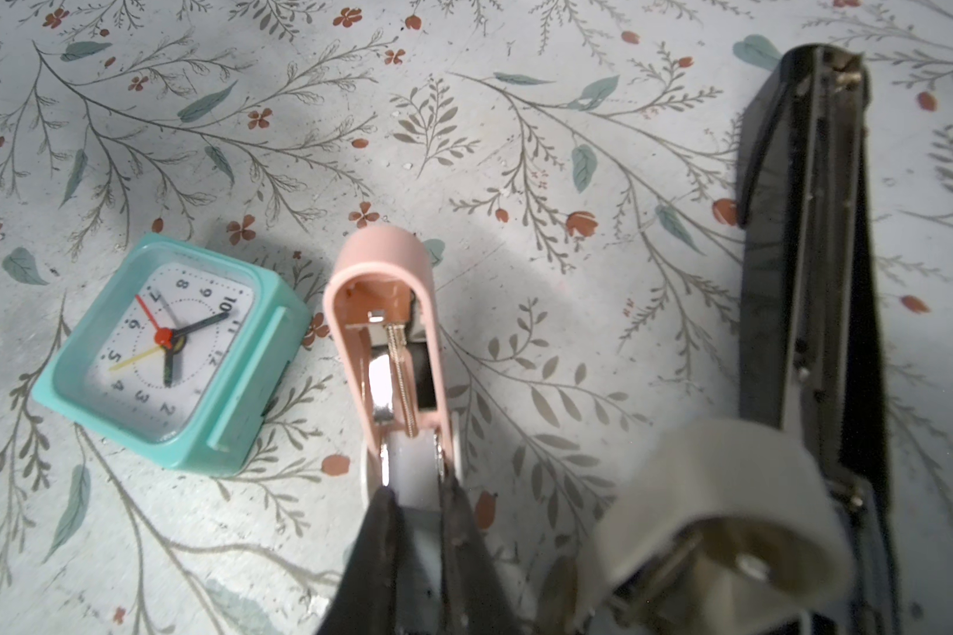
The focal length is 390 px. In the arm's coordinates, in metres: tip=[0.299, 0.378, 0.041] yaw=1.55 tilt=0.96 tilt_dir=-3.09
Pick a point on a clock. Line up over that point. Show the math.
Clock: pixel (166, 349)
Spot straight below the gripper: (416, 509)
Error right in the image ≈ -0.080 m
Error up in the image ≈ 0.042 m
Image right, in the arm's axes = (cos(yaw), sin(yaw)) = (cos(1.55), sin(1.55)) = (0.021, 1.000)
Image up, in the arm's axes = (-sin(yaw), cos(yaw)) = (-1.000, 0.021)
Move = error right * image right + error up * image up = -0.080 * (0.021, 1.000) + 0.042 * (-1.000, 0.021) = (-0.044, -0.079) m
Target = tip + move = (0.299, 0.378) + (-0.044, -0.079) = (0.255, 0.299) m
Length of the move = sqrt((-0.044)^2 + (-0.079)^2) = 0.090 m
Lined up before the move (within 0.02 m)? 0.090 >= 0.02, so no
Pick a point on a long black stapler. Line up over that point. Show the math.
Long black stapler: pixel (803, 246)
Spot straight below the gripper: (416, 509)
Error right in the image ≈ 0.113 m
Error up in the image ≈ 0.061 m
Image right, in the arm's axes = (cos(yaw), sin(yaw)) = (cos(1.55), sin(1.55)) = (0.021, 1.000)
Image up, in the arm's axes = (-sin(yaw), cos(yaw)) = (-1.000, 0.021)
Move = error right * image right + error up * image up = 0.113 * (0.021, 1.000) + 0.061 * (-1.000, 0.021) = (-0.059, 0.114) m
Target = tip + move = (0.299, 0.378) + (-0.059, 0.114) = (0.240, 0.492) m
Length of the move = sqrt((-0.059)^2 + 0.114^2) = 0.128 m
Lined up before the move (within 0.02 m)? 0.128 >= 0.02, so no
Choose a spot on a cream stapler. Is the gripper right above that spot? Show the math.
Cream stapler: pixel (725, 509)
Spot straight below the gripper: (416, 509)
Error right in the image ≈ 0.048 m
Error up in the image ≈ 0.000 m
Image right, in the arm's axes = (cos(yaw), sin(yaw)) = (cos(1.55), sin(1.55)) = (0.021, 1.000)
Image up, in the arm's axes = (-sin(yaw), cos(yaw)) = (-1.000, 0.021)
Move = error right * image right + error up * image up = 0.048 * (0.021, 1.000) + 0.000 * (-1.000, 0.021) = (0.001, 0.048) m
Target = tip + move = (0.299, 0.378) + (0.001, 0.048) = (0.300, 0.426) m
Length of the move = sqrt(0.001^2 + 0.048^2) = 0.048 m
Lined up (within 0.02 m)? 0.048 >= 0.02, so no
